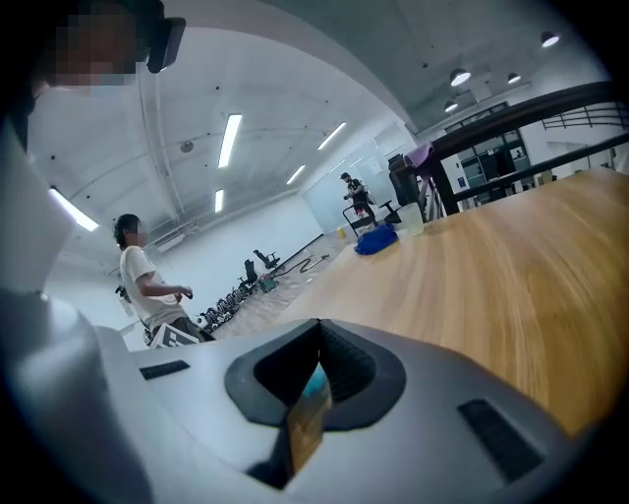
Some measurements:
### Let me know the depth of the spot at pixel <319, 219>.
Seen from the camera, the spot at pixel <319, 219> lies at a depth of 714.8 centimetres.

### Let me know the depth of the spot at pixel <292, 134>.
Seen from the camera, the spot at pixel <292, 134> lies at a depth of 399.4 centimetres.

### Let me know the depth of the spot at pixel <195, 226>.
Seen from the camera, the spot at pixel <195, 226> lies at a depth of 401.6 centimetres.

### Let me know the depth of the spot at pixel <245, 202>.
Seen from the camera, the spot at pixel <245, 202> lies at a depth of 530.0 centimetres.

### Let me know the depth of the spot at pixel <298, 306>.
Seen from the camera, the spot at pixel <298, 306> lies at a depth of 50.4 centimetres.

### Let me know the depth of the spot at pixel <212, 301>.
Seen from the camera, the spot at pixel <212, 301> lies at a depth of 433.0 centimetres.

